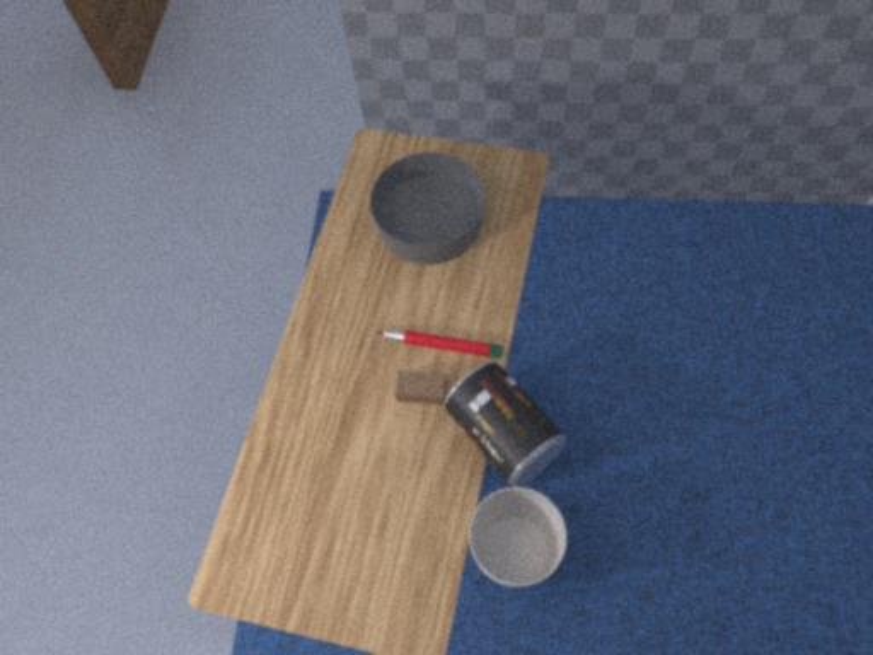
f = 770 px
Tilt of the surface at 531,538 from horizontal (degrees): 1
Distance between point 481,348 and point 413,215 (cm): 20.4
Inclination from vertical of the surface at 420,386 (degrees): 88
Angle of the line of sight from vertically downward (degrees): 28
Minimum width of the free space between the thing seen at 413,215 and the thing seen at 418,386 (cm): 14.6
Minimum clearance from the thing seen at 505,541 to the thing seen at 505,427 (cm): 1.3
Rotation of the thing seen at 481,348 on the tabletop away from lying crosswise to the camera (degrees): 12
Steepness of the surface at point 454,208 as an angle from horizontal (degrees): 0
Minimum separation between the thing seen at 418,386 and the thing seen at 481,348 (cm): 3.5
